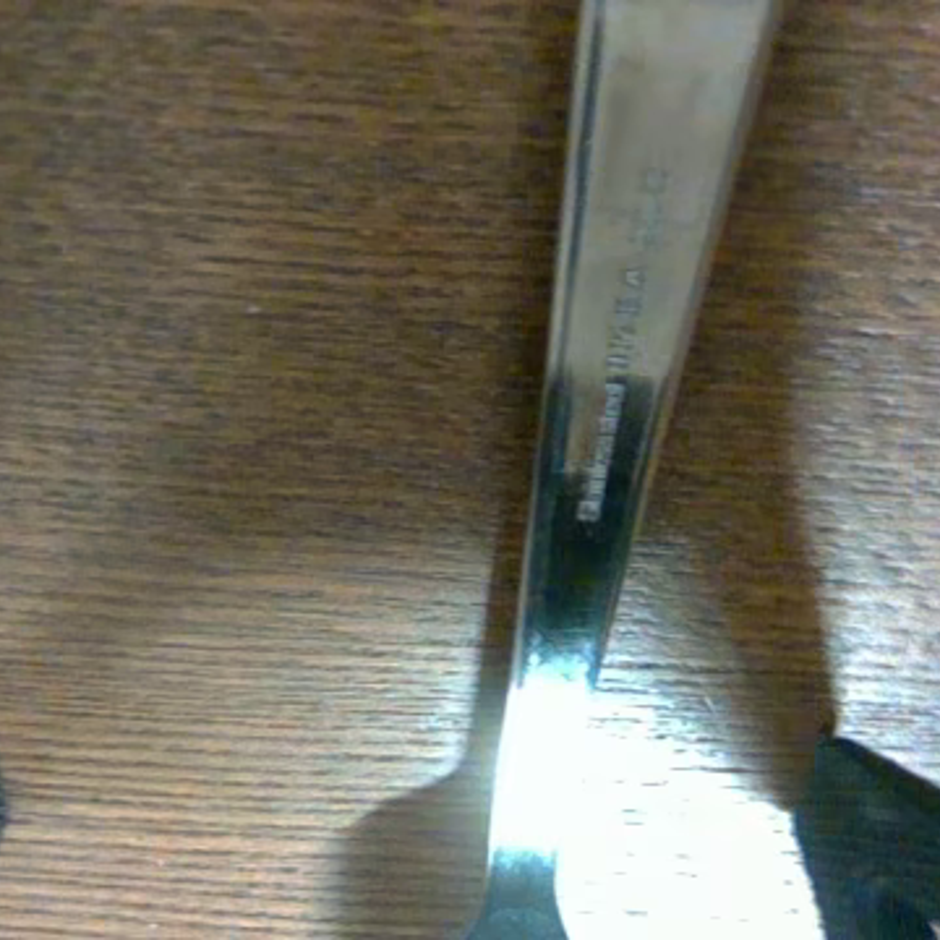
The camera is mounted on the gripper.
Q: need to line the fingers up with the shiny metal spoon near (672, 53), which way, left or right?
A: right
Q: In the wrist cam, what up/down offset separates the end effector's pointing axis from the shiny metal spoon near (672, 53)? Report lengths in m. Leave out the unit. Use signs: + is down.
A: -0.073
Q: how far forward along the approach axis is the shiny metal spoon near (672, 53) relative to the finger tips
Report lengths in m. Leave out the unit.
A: 0.006
